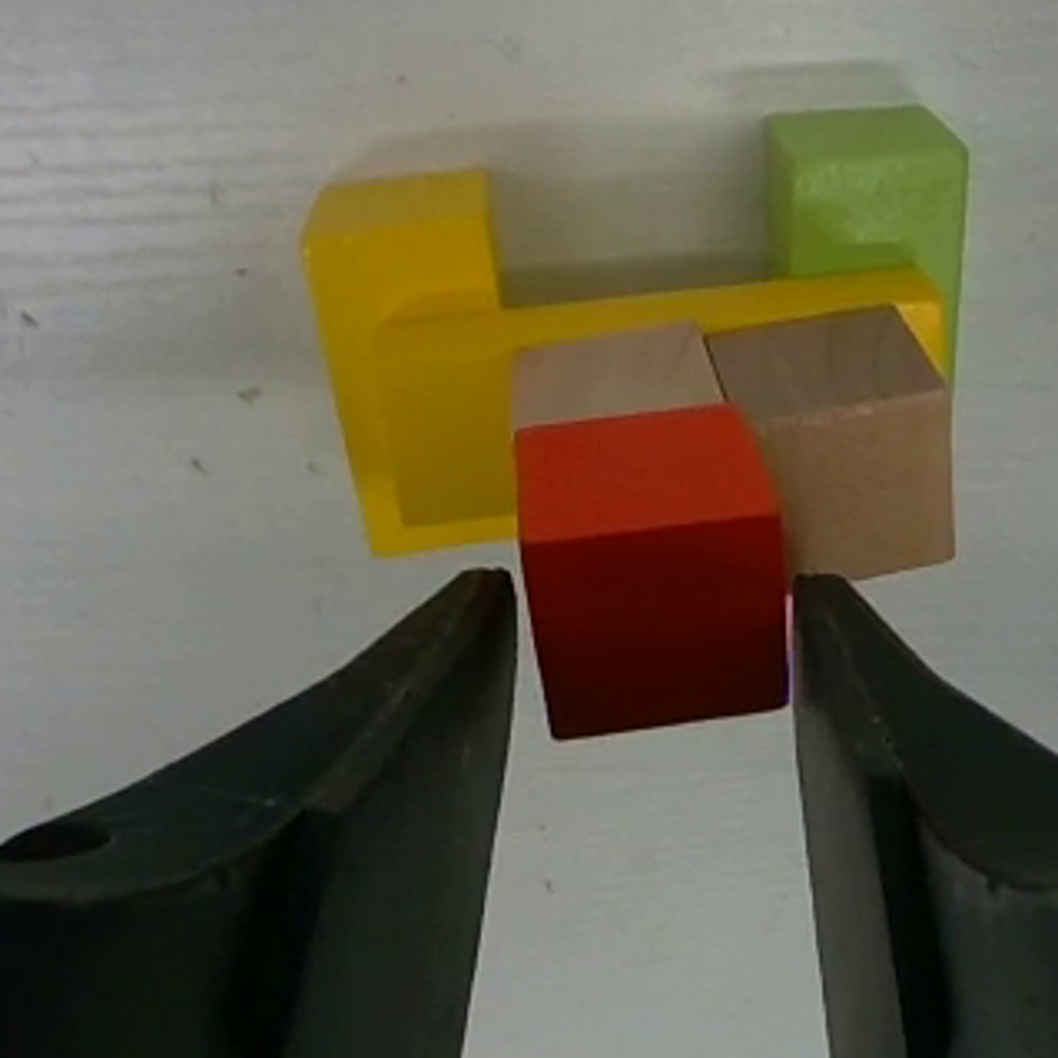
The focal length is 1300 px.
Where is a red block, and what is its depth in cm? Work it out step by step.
Location: (648, 512)
Opposite edges: (635, 416), (675, 722)
Apparent size = √((675 - 635)² + (722 - 416)²) = 309 px
Actual size ≈ 3.3 cm
Distance = focal length · actual size / apparent size = 1300 · 3.3 / 309 = 13.9 cm
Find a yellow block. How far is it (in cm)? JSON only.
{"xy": [442, 369], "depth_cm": 16.7}
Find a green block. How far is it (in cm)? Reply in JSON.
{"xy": [870, 187], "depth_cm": 17.6}
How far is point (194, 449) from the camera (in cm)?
20.8
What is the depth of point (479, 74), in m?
0.188
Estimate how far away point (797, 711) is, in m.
0.139
